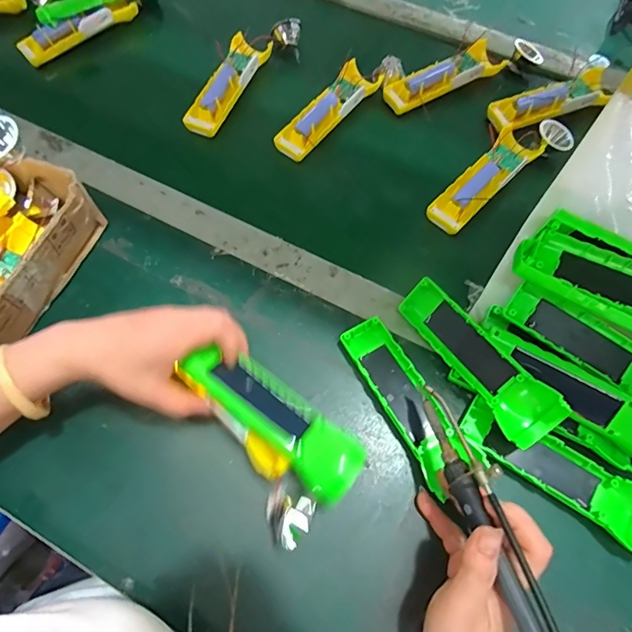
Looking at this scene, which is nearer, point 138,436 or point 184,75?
point 138,436

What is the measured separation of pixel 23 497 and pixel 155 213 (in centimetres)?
29.5

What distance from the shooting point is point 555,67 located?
1.835 feet

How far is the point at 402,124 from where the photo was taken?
52.6 cm

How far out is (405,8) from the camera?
1.998 feet

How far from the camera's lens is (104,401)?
0.390 meters

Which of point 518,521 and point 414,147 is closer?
point 518,521

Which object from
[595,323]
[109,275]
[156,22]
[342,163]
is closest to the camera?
[595,323]

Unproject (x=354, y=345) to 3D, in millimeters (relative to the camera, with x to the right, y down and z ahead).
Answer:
(37, 28, 403)

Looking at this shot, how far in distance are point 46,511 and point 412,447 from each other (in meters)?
0.309

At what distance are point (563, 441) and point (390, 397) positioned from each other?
0.489 ft

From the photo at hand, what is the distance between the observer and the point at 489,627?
0.846 feet

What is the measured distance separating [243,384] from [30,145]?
42.2 centimetres

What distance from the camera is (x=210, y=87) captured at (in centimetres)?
52.1

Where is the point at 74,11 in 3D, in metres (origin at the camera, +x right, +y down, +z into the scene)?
(-0.316, -0.399, 0.555)

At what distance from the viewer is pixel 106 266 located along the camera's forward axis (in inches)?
17.47

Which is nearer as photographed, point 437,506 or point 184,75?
point 437,506

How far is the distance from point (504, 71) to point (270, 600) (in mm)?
672

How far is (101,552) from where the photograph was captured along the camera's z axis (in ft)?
1.132

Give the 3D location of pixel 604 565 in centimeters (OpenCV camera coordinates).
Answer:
(23.2, 20.1, 34.1)

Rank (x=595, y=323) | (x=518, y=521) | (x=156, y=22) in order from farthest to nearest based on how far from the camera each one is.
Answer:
(x=156, y=22) → (x=595, y=323) → (x=518, y=521)

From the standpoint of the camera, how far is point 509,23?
624 millimetres

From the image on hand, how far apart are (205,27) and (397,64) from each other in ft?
1.135
